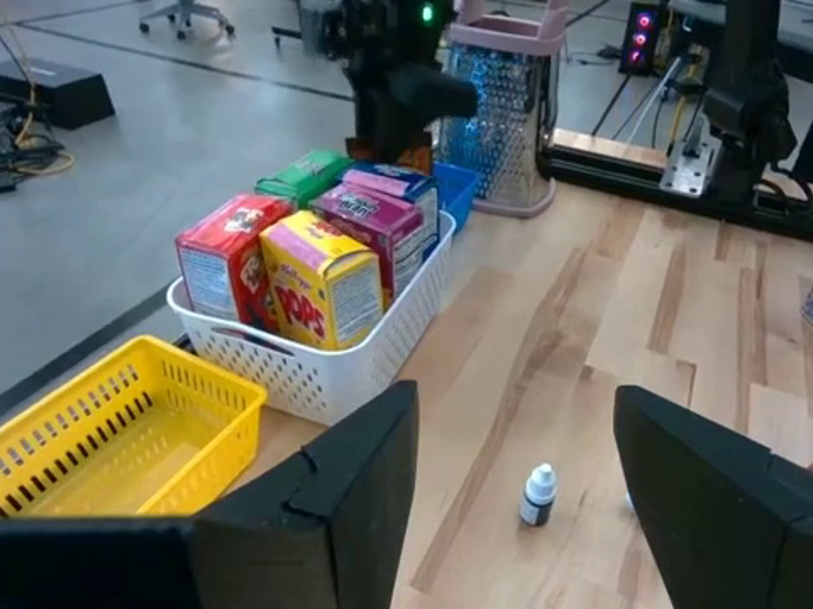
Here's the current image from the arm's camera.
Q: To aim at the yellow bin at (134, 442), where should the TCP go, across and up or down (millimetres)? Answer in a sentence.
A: To aim the arm at the yellow bin at (134, 442), jog it 236 mm to the left and 154 mm down.
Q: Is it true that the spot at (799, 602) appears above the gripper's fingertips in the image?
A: No.
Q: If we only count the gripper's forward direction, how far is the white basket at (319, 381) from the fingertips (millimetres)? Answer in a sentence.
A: The gripper's remaining advance to be level with the white basket at (319, 381) is 213 mm.
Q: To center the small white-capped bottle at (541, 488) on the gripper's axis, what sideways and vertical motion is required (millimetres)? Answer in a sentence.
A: The in-plane displacement from the gripper axis to the small white-capped bottle at (541, 488) amounts to 32 mm to the right and 153 mm down.
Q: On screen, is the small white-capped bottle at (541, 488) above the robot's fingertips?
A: No.
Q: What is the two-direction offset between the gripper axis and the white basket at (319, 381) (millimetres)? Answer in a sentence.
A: The sideways and vertical offset from the gripper's axis to the white basket at (319, 381) is 105 mm to the left and 105 mm down.
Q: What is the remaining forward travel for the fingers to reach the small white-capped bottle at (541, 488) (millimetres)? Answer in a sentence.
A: Ignoring sideways offset, the small white-capped bottle at (541, 488) is ahead of the fingertips along the tool axis by 171 mm.
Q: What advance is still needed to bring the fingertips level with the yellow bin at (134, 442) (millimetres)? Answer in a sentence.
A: In the gripper's forward direction, the gap from the tips to the yellow bin at (134, 442) measures 217 mm.
